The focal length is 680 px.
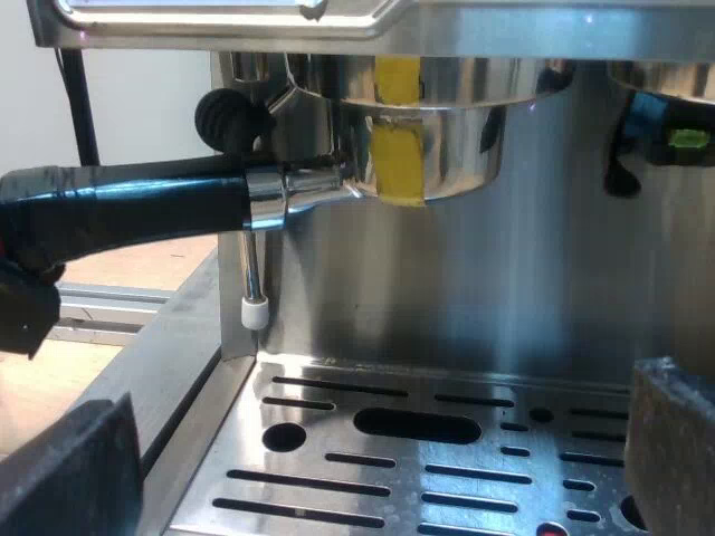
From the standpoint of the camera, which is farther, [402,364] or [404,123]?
[402,364]

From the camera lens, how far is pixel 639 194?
0.292m

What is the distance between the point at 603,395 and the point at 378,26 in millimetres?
223

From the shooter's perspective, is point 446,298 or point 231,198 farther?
point 446,298

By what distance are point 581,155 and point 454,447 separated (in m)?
0.135

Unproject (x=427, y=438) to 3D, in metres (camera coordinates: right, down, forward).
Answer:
(0.026, 0.069, 0.300)

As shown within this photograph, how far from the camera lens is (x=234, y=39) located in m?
0.174

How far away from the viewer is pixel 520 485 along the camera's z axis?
0.272m

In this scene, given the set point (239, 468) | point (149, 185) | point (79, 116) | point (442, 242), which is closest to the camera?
point (149, 185)

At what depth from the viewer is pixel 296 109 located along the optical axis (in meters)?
0.299

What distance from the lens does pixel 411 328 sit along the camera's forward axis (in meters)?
0.336

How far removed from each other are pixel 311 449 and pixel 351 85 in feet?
0.512

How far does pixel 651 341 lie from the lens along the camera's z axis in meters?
0.318

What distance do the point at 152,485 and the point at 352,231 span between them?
0.138 m

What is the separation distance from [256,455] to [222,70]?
6.47 inches

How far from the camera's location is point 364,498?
0.265 metres

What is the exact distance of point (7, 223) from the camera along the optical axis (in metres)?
0.211

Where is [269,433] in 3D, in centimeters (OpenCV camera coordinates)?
(-4.3, 6.7, 30.0)

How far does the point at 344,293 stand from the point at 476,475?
0.107 m

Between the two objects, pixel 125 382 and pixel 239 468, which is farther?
pixel 125 382

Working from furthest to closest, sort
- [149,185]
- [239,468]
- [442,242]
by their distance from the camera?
1. [442,242]
2. [239,468]
3. [149,185]

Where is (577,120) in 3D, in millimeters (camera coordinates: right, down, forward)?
(86, -66, 283)

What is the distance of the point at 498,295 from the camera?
32.1 cm
